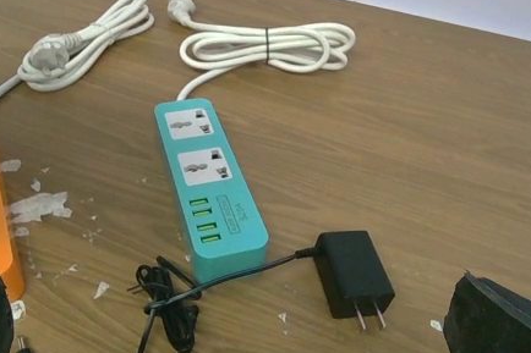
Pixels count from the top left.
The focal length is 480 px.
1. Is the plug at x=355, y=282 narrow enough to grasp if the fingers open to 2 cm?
No
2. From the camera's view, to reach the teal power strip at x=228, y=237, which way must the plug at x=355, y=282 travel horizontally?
Left
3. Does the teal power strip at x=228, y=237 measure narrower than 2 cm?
No
